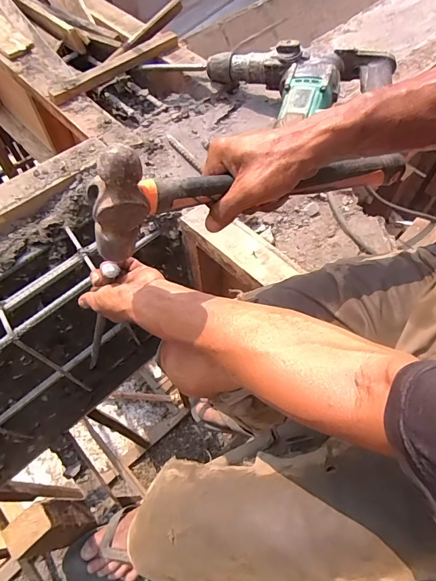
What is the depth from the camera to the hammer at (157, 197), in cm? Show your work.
Opposite edges: (96, 245), (401, 156)
Actual size across the view ≈ 32.4 cm
Size in the image = √((401 − 96)² + (245 − 156)²) = 318 px
Focal length ≈ 370 px
Depth = focal length × actual size / size in the image = 370 × 32.4 / 318 = 37.7 cm
